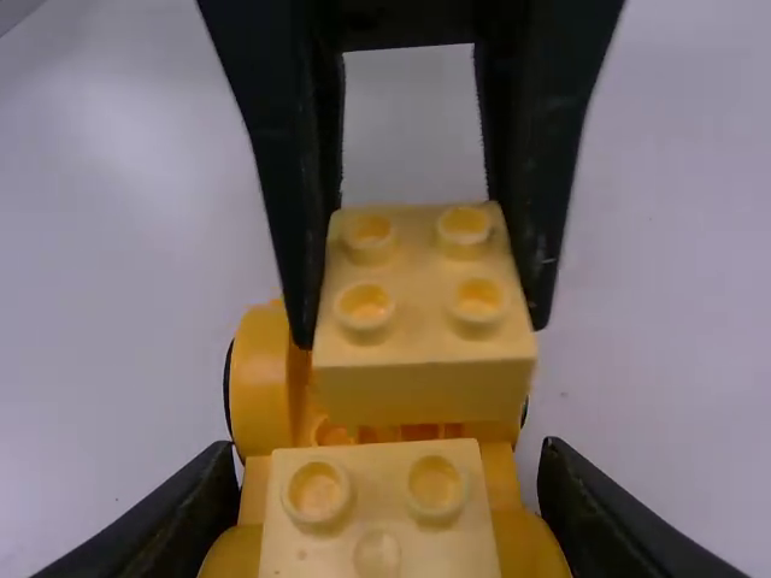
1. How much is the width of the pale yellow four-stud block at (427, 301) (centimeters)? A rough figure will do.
~3 cm.
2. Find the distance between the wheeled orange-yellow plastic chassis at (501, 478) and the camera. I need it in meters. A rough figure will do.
~0.08 m.
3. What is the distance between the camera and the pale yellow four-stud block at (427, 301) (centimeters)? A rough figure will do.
~7 cm.
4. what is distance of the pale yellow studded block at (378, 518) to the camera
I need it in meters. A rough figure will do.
~0.07 m.
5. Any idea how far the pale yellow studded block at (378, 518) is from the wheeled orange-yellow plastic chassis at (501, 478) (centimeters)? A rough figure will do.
~3 cm.
